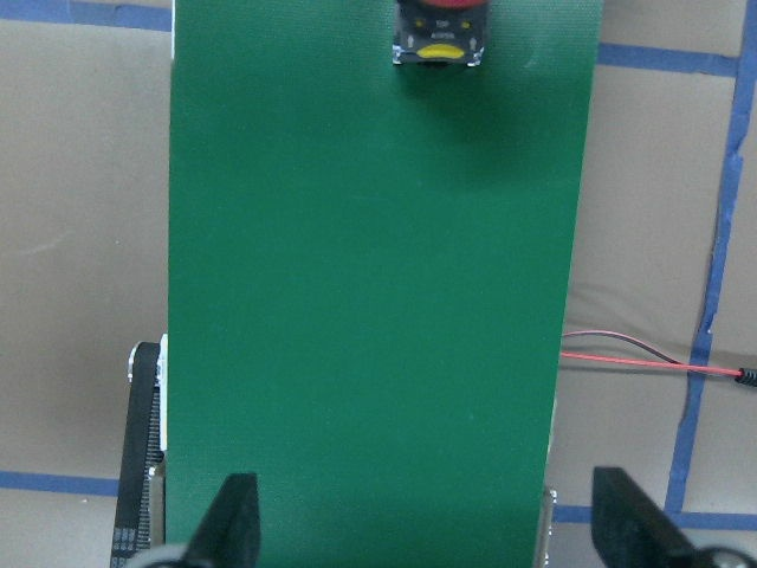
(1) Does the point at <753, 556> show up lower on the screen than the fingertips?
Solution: Yes.
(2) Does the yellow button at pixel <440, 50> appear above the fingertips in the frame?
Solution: Yes.
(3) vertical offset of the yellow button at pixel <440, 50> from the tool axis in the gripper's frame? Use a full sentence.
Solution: The up/down offset of the yellow button at pixel <440, 50> from the tool axis, in the gripper's own frame, is 129 millimeters up.
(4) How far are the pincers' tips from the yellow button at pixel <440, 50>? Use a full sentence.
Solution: The yellow button at pixel <440, 50> is located 132 millimeters from the end effector's fingertips.
